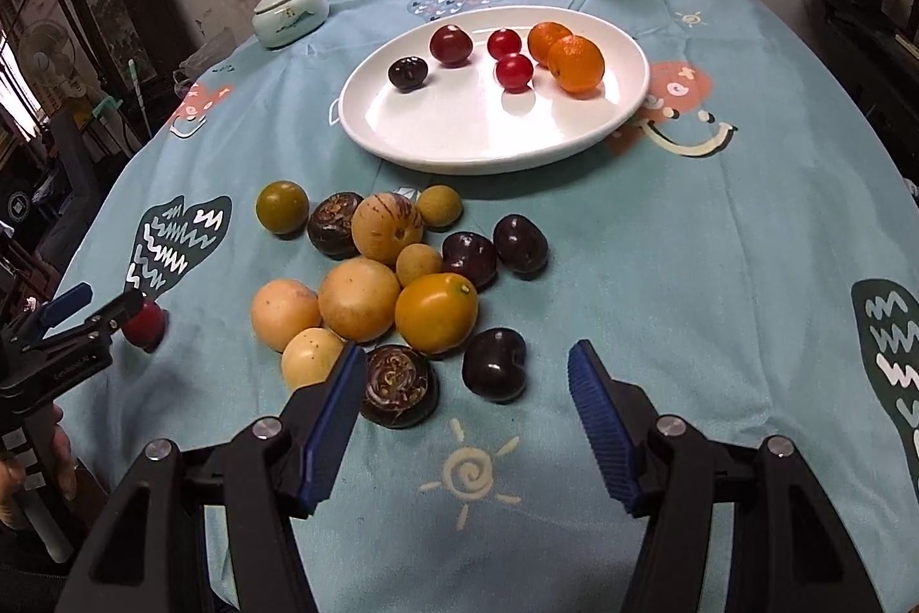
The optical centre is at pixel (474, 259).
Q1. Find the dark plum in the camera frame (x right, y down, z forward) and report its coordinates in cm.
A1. [1.1, 4.9, 16.7]

